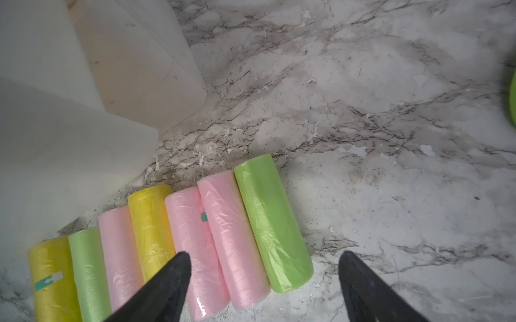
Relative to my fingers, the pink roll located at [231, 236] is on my left.
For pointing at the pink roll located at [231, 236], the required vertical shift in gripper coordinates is down.
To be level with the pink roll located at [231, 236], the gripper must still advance 74 millimetres.
